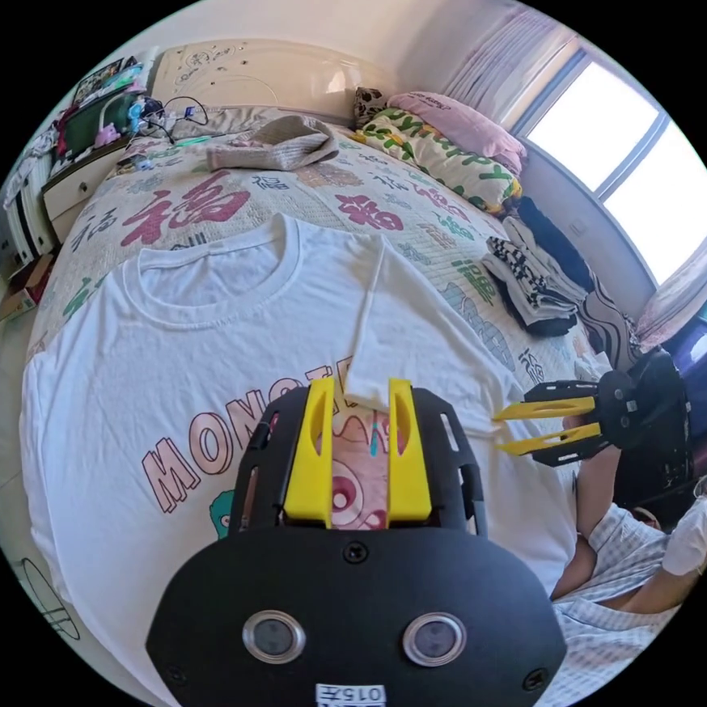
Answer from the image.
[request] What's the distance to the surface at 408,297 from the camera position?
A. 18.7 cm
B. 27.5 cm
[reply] B
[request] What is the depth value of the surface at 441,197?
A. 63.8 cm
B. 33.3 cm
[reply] A
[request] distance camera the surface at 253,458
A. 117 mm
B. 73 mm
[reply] B
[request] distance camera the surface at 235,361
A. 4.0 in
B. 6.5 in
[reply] B
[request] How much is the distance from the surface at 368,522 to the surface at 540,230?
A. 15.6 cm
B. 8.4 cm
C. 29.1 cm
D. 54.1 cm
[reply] D
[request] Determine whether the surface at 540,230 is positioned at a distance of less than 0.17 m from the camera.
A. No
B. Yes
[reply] A
